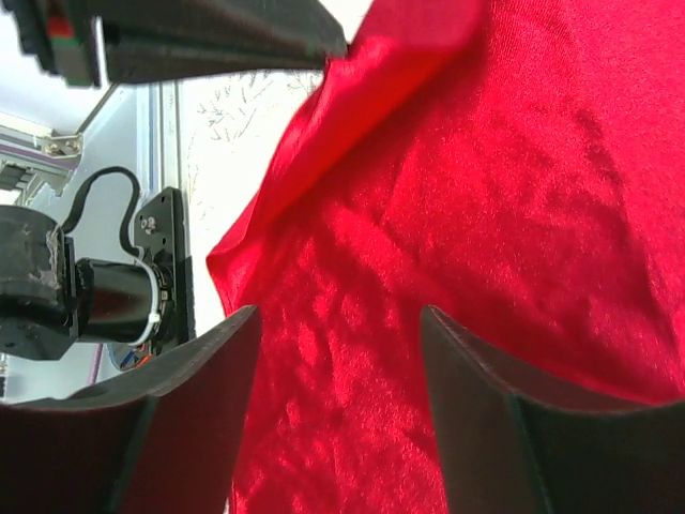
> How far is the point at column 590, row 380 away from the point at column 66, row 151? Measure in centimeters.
That's roughly 65.2 cm.
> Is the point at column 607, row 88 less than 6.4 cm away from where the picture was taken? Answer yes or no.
No.
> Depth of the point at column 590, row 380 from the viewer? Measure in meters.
Around 0.145 m.
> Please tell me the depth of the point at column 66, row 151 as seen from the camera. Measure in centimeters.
Estimated at 56.5 cm.
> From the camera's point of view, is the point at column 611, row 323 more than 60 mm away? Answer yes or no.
Yes.
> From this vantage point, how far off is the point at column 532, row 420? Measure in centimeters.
Close to 6.3 cm.
